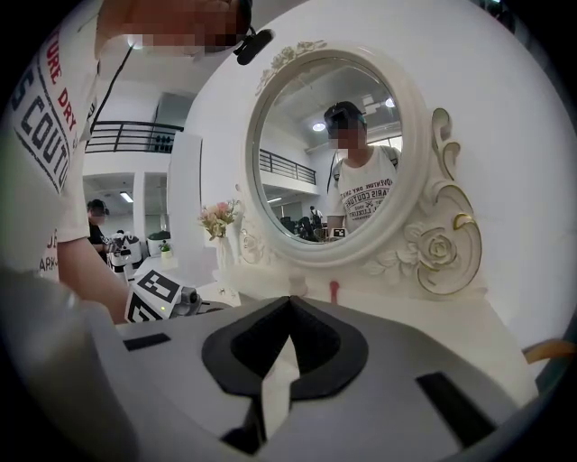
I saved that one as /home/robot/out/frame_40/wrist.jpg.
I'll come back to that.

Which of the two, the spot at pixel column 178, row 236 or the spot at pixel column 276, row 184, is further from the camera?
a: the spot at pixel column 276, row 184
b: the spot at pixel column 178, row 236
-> b
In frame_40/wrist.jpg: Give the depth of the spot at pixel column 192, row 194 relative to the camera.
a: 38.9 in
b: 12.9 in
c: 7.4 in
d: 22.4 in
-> a
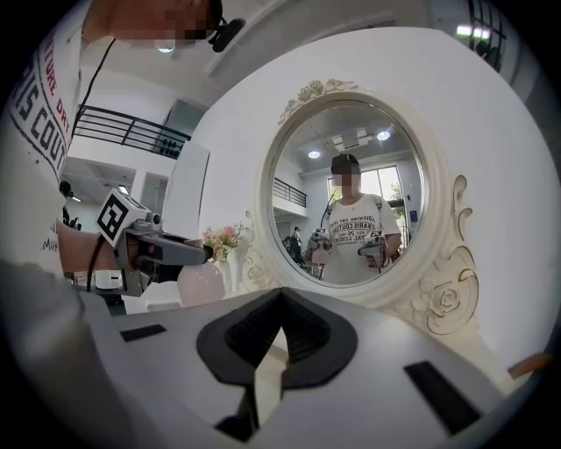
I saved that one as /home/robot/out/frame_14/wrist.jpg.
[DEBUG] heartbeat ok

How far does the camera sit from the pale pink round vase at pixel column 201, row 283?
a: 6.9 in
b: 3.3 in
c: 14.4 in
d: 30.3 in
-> a
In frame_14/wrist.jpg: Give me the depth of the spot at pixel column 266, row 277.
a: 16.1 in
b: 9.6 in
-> a
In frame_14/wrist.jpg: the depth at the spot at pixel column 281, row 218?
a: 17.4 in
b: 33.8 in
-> a
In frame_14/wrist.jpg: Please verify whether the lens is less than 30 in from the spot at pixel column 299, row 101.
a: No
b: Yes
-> b
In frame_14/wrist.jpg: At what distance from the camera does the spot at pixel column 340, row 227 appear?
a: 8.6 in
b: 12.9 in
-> b
